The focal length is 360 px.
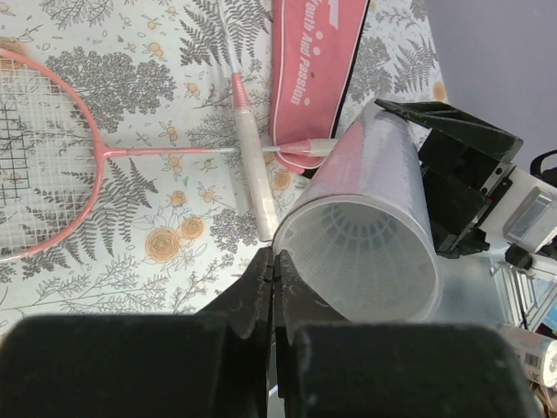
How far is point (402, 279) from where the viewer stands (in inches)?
6.15

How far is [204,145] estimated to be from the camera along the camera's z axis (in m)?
0.45

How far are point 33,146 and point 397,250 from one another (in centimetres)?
35.7

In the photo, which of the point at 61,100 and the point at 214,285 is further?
the point at 214,285

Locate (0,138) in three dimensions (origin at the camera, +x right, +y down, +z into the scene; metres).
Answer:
(-0.262, -0.067, 0.333)

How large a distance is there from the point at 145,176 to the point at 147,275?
0.371 feet

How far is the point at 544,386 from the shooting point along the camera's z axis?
800 mm

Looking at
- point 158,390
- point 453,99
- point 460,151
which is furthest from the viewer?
point 453,99

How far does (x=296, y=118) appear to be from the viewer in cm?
50.4

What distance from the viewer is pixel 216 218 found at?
45.7 cm

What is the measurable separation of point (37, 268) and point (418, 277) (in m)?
0.36

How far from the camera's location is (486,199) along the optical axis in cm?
30.3

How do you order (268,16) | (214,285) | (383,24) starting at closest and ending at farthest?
(214,285) → (268,16) → (383,24)

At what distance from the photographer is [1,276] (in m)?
0.34

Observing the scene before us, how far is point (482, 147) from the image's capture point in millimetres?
296

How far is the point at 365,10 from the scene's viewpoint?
0.57m

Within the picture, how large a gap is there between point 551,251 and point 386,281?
0.671 feet

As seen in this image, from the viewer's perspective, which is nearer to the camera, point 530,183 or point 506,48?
point 530,183

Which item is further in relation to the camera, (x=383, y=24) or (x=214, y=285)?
(x=383, y=24)

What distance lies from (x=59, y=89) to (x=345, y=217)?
0.33 meters

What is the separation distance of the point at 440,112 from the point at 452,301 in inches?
20.87

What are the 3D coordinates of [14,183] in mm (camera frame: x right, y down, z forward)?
(-254, -25, 339)

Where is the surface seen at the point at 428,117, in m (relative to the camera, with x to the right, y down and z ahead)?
(0.133, -0.081, 0.315)
